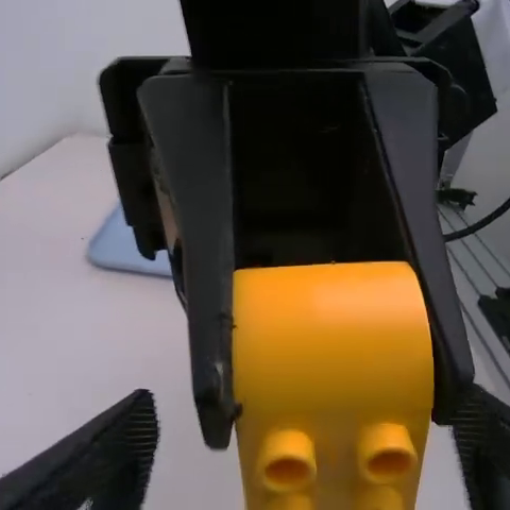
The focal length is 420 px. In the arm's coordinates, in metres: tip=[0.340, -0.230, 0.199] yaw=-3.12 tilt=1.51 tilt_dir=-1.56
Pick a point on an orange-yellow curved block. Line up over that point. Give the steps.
Orange-yellow curved block: at (332, 340)
Spot straight below the gripper: (306, 409)
Error right in the image ~ -0.001 m
Error up in the image ~ -0.016 m (measured in the arm's xy plane; from this camera angle, the point appears above the landing spot)
Image right, in the arm's axes = (cos(yaw), sin(yaw)) = (cos(-3.12), sin(-3.12)) = (-1.000, -0.022)
Image up, in the arm's axes = (-sin(yaw), cos(yaw)) = (0.022, -1.000)
Move = error right * image right + error up * image up = -0.001 * (-1.000, -0.022) + (-0.016) * (0.022, -1.000) = (0.001, 0.016) m
Target = tip + move = (0.340, -0.230) + (0.001, 0.016) = (0.341, -0.214) m
Length of the move = sqrt(0.001**2 + 0.016**2) = 0.016 m
Lined up to begin with (within 0.02 m)? 0.016 < 0.02, so yes
